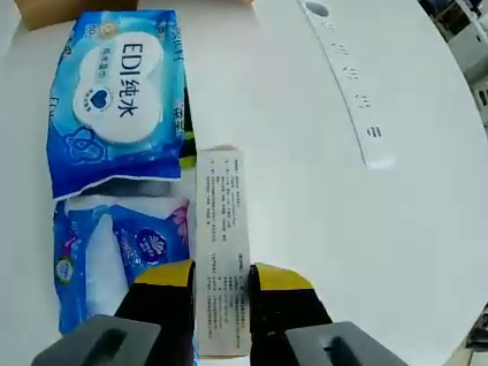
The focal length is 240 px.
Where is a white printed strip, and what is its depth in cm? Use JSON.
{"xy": [223, 233], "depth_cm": 11.5}
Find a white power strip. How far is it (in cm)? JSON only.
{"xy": [347, 71], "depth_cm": 28.2}
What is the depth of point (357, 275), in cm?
20.0
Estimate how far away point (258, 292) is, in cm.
7.9
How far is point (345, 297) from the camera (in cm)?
19.1
